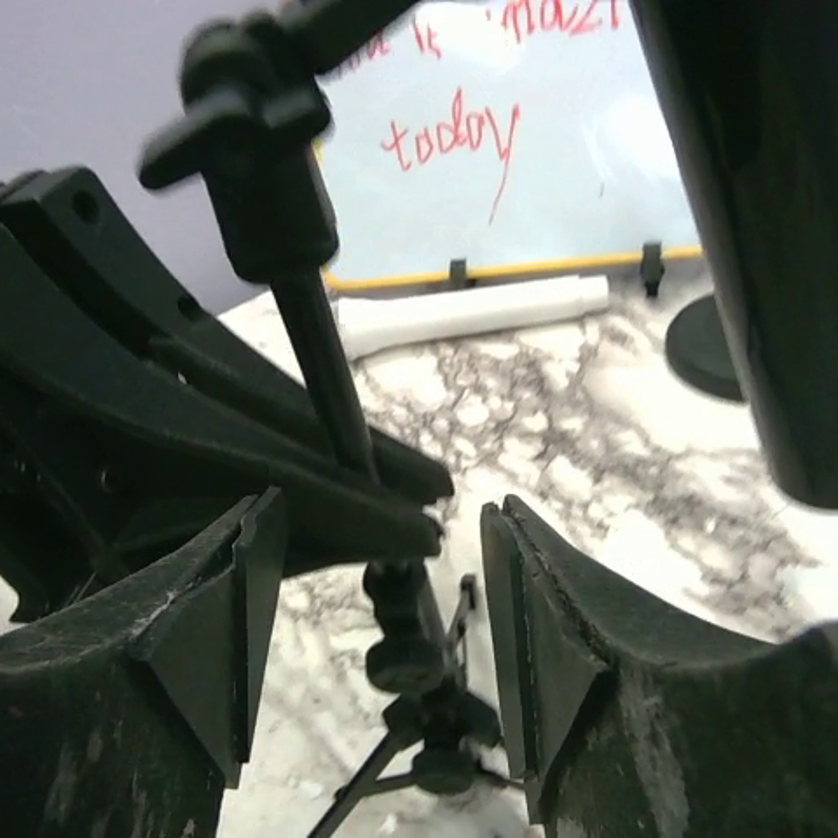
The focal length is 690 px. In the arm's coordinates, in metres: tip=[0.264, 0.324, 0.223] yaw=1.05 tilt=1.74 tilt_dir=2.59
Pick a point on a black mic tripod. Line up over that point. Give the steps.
Black mic tripod: pixel (255, 105)
Going straight down, the gripper lands at: (433, 650)
Error right in the picture ≈ -0.001 m
Error up in the picture ≈ 0.008 m
Picture right, in the arm's axes = (cos(yaw), sin(yaw)) = (cos(1.05), sin(1.05)) = (0.498, 0.867)
Picture up, in the arm's axes = (-sin(yaw), cos(yaw)) = (-0.867, 0.498)
Move = error right × picture right + error up × picture up = -0.001 × (0.498, 0.867) + 0.008 × (-0.867, 0.498) = (-0.007, 0.003) m
New position = tip + move = (0.264, 0.324) + (-0.007, 0.003) = (0.257, 0.327) m
Length of the move = √((-0.007)² + 0.003²) = 0.008 m
Lined up already (within 0.02 m)? 0.008 < 0.02, so yes
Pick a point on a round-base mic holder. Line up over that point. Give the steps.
Round-base mic holder: pixel (697, 353)
Going straight down, the gripper lands at: (433, 650)
Error right in the picture ≈ 0.160 m
Error up in the picture ≈ 0.275 m
Picture right, in the arm's axes = (cos(yaw), sin(yaw)) = (cos(1.05), sin(1.05)) = (0.498, 0.867)
Picture up, in the arm's axes = (-sin(yaw), cos(yaw)) = (-0.867, 0.498)
Move = error right × picture right + error up × picture up = 0.160 × (0.498, 0.867) + 0.275 × (-0.867, 0.498) = (-0.159, 0.276) m
New position = tip + move = (0.264, 0.324) + (-0.159, 0.276) = (0.105, 0.600) m
Length of the move = √((-0.159)² + 0.276²) = 0.319 m
Lined up already (within 0.02 m)? 0.319 ≥ 0.02, so no
